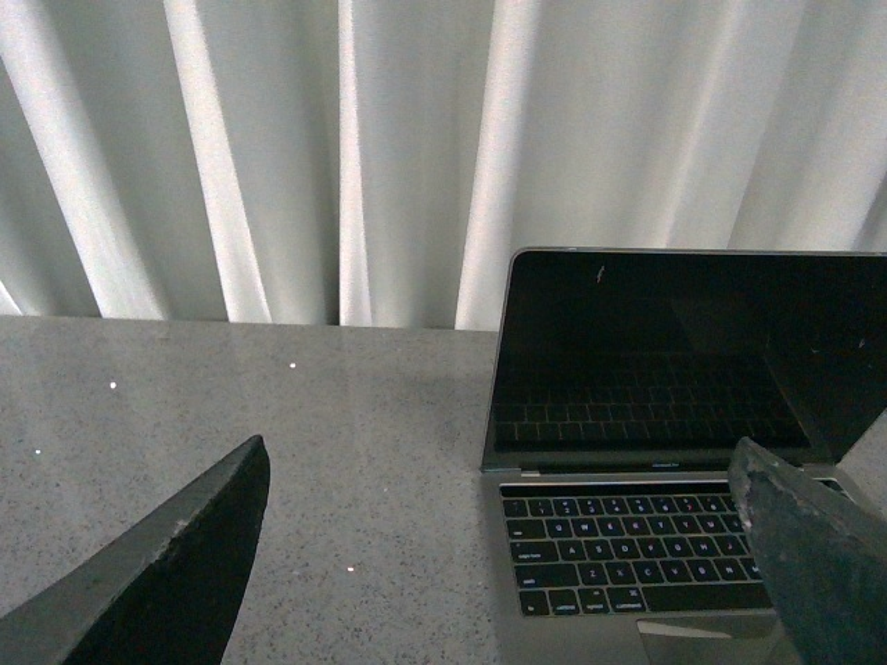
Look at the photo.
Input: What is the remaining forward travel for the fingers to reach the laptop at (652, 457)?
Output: 25.2 cm or so.
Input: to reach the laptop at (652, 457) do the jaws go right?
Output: Yes
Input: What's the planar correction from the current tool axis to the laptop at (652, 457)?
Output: The gripper should go 15.6 cm to the right and 22.7 cm down.
